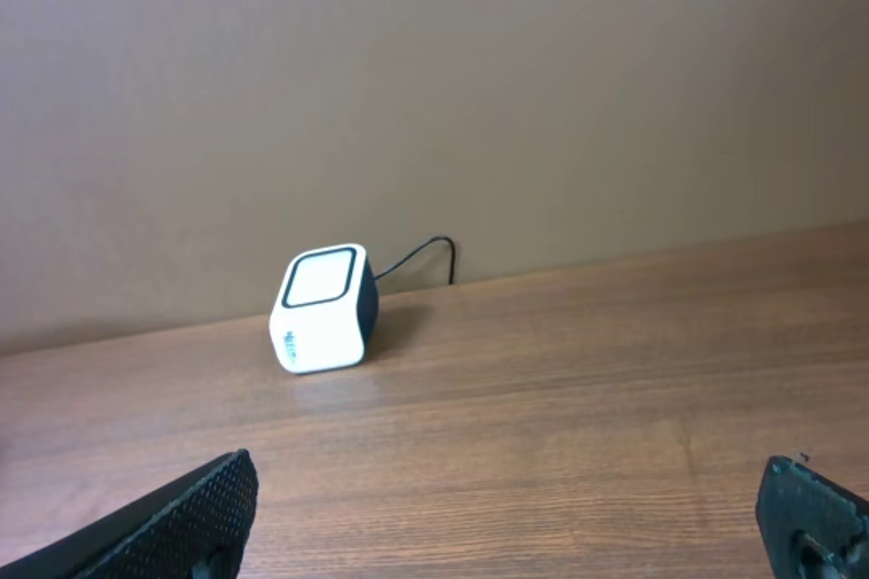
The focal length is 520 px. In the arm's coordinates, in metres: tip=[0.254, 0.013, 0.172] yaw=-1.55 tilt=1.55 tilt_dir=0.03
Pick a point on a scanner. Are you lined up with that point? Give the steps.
Scanner: pixel (324, 309)
Going straight down, the gripper lands: below the picture
Offset right in the picture ≈ -0.207 m
Offset up in the picture ≈ 0.369 m
Picture right, in the arm's axes = (cos(yaw), sin(yaw)) = (cos(-1.55), sin(-1.55)) = (0.021, -1.000)
Picture up, in the arm's axes = (-sin(yaw), cos(yaw)) = (1.000, 0.021)
Move = offset right × picture right + offset up × picture up = -0.207 × (0.021, -1.000) + 0.369 × (1.000, 0.021) = (0.365, 0.215) m
Target = tip + move = (0.254, 0.013) + (0.365, 0.215) = (0.619, 0.228) m
Length of the move = √(0.365² + 0.215²) = 0.424 m
Lined up (within 0.02 m)? 0.424 ≥ 0.02, so no
